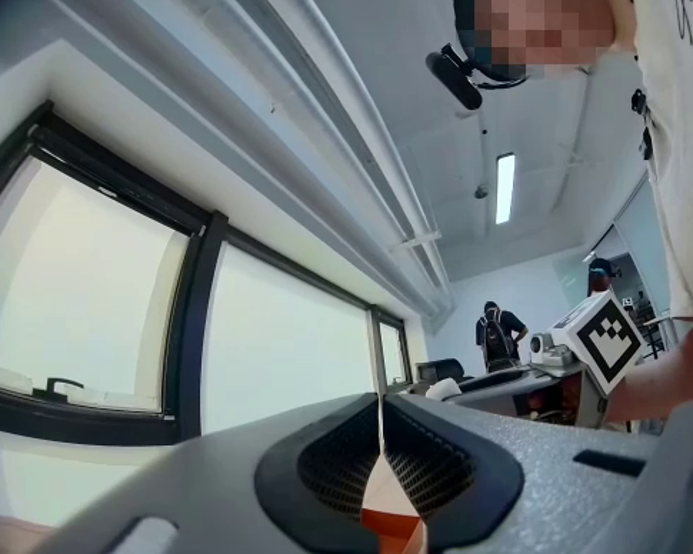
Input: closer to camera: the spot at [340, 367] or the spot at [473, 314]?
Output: spot at [340, 367]
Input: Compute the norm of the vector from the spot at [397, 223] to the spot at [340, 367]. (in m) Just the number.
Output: 1.15
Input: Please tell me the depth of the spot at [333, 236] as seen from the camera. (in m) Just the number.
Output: 1.37
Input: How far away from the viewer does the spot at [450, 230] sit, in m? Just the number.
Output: 3.58
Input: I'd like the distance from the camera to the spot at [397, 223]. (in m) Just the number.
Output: 1.48
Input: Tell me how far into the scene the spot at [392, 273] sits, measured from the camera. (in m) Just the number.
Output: 2.17
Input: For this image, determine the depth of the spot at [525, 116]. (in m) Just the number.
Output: 1.72
